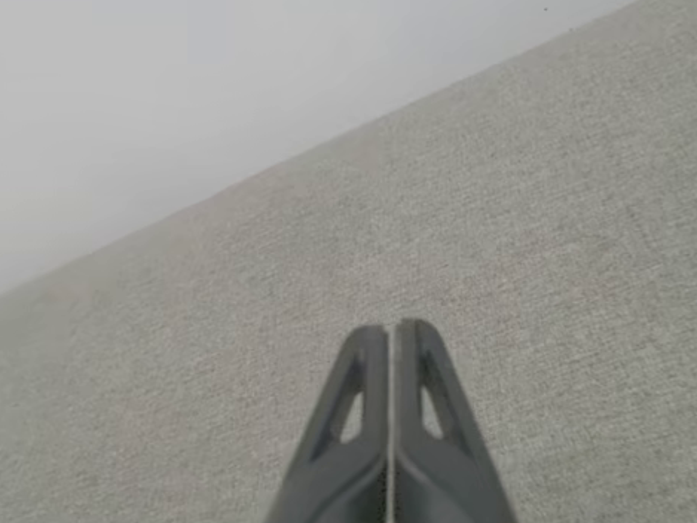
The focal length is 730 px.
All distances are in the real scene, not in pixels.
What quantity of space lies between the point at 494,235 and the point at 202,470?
0.141m

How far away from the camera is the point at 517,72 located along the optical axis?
15.06 inches

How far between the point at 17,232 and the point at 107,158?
102mm

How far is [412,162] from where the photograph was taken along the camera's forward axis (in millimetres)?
361

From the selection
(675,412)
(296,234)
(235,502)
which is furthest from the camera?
(296,234)

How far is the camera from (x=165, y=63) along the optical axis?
56.6 cm

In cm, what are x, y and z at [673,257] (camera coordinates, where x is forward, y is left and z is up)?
(23.7, -10.7, 0.1)

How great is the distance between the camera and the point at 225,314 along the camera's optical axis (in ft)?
1.119

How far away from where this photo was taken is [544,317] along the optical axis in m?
0.245

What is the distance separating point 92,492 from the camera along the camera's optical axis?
299 millimetres

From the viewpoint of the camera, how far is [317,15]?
22.03 inches

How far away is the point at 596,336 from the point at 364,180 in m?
0.168

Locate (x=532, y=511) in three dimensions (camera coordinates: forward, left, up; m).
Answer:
(0.203, -0.051, -0.068)

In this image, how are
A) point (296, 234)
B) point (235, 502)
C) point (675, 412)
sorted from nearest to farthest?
point (675, 412), point (235, 502), point (296, 234)

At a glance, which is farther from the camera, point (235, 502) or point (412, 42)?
point (412, 42)

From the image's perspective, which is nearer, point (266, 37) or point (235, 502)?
point (235, 502)

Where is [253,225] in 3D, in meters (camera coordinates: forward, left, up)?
(0.395, 0.050, 0.020)

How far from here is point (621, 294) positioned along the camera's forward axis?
0.237 m

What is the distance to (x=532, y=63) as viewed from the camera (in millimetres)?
383

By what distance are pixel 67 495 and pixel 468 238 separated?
0.193 meters

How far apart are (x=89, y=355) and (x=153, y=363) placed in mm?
54

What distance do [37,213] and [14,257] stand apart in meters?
0.044

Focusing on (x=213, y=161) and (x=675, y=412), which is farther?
(x=213, y=161)
